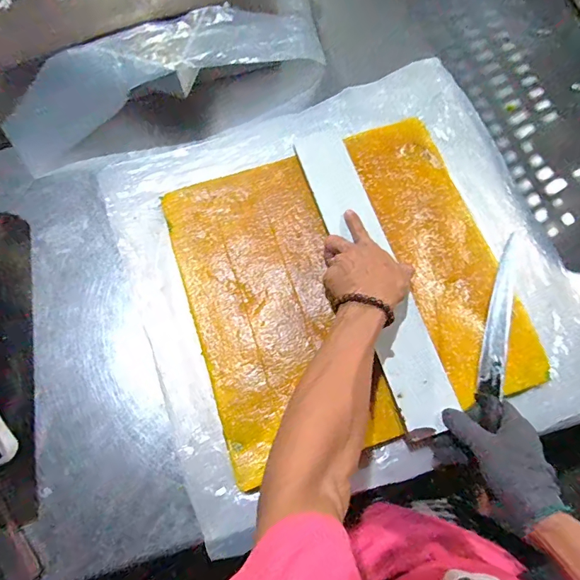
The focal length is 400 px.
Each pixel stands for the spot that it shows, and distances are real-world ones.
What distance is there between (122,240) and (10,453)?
1.049ft

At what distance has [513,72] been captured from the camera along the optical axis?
2.359ft

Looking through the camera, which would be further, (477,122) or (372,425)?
(477,122)

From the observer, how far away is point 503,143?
0.673 meters

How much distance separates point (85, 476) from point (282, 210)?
45.5cm

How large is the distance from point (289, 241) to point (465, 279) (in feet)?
0.843

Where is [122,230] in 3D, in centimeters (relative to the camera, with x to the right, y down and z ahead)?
(-26.2, -9.2, 62.7)

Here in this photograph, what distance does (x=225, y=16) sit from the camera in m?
0.609

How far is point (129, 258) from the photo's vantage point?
616 millimetres

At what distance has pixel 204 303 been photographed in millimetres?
564

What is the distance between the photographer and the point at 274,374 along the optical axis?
52.9 cm

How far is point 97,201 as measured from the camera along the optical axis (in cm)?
64.7

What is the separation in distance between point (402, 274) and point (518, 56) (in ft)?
1.792

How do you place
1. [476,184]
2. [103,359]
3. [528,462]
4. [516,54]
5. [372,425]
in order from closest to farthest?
[528,462]
[372,425]
[103,359]
[476,184]
[516,54]

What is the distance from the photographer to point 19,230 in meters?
0.634

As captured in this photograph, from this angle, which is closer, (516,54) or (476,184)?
(476,184)

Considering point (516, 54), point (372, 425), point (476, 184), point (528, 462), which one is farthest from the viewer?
point (516, 54)

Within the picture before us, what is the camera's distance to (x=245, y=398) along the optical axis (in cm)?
52.1

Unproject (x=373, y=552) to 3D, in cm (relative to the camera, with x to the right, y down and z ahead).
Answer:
(9.1, 28.6, 43.6)

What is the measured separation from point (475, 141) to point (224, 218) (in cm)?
43.6

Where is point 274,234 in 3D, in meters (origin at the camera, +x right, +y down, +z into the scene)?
(-0.023, -0.082, 0.591)

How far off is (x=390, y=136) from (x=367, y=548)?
1.866ft

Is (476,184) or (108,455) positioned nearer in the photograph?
(108,455)
